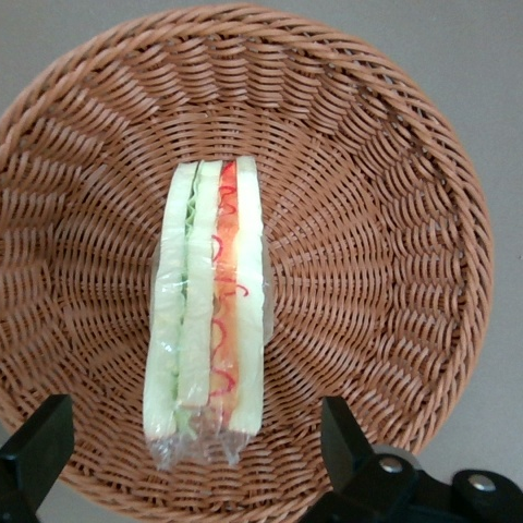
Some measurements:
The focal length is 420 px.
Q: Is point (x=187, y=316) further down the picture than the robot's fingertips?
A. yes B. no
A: B. no
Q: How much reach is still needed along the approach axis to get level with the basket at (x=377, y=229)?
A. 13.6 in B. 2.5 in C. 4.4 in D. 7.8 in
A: C. 4.4 in
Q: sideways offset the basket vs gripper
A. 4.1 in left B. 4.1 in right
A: B. 4.1 in right
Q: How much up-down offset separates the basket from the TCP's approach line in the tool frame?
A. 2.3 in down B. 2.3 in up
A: B. 2.3 in up
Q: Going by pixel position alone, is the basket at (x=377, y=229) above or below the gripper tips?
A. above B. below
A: A. above
